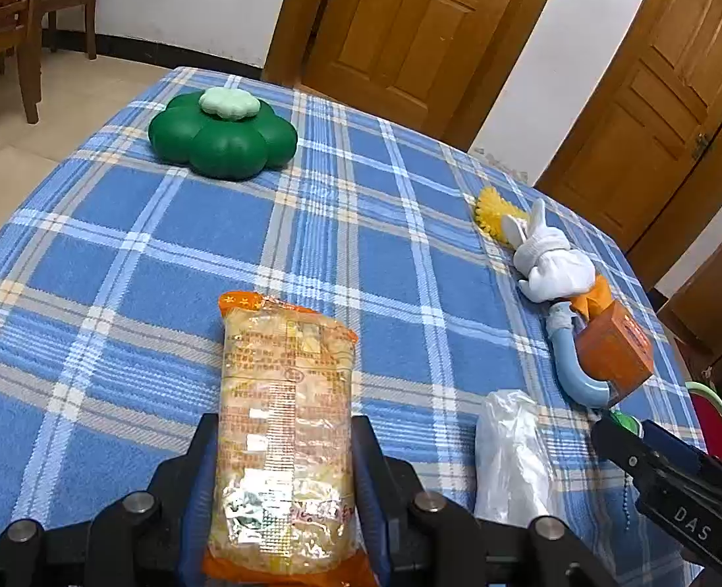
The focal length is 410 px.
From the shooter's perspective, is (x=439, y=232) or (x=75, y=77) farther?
(x=75, y=77)

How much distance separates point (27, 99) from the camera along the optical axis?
0.97 metres

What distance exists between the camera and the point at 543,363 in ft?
0.74

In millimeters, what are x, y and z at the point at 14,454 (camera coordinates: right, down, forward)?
(-112, 53, 89)

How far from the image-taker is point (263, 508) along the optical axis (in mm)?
82

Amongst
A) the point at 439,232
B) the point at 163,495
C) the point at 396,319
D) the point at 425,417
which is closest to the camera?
the point at 163,495

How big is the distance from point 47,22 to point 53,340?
100.10 inches

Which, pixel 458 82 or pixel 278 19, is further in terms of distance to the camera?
pixel 458 82

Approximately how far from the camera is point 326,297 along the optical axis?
0.19 m

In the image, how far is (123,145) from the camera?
0.704 ft

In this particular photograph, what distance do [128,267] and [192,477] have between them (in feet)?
0.40

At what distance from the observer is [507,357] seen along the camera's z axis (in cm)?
21.6

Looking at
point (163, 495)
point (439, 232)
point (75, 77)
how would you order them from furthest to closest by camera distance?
point (75, 77), point (439, 232), point (163, 495)

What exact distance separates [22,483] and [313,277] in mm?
156

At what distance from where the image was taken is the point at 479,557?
58mm

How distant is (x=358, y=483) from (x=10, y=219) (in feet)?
0.66

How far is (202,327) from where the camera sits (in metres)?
0.15

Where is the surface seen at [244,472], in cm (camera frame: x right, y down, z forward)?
(-2.6, 4.2, 8.5)

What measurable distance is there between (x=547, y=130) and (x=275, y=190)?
1.72 metres

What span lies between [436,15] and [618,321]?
73.34 inches

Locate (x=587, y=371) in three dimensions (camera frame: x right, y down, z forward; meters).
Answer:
(0.139, 0.044, 0.215)

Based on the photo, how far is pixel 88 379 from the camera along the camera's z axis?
0.391 feet

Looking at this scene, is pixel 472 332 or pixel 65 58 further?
pixel 65 58
